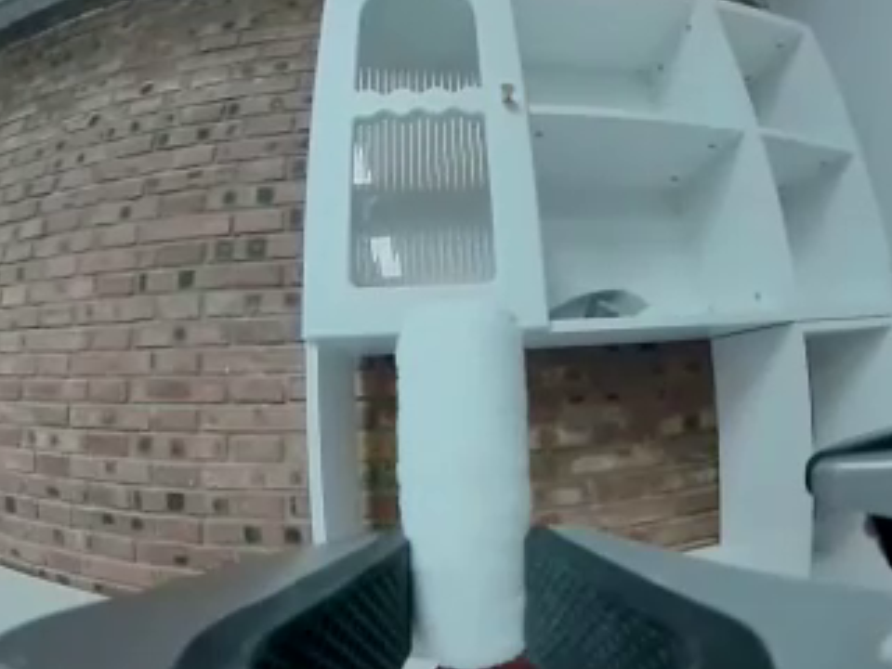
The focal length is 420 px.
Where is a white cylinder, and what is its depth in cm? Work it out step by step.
Pixel: (461, 369)
Edge pixels: (399, 487), (527, 485)
Apparent span = √((527 - 399)² + (487 - 485)²) = 128 px
Physical span ≈ 3.2 cm
Depth = focal length × physical span / apparent span = 420 × 3.2 / 128 = 10.5 cm
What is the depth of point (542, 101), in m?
0.823
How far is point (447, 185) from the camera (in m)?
0.531
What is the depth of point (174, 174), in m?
0.848
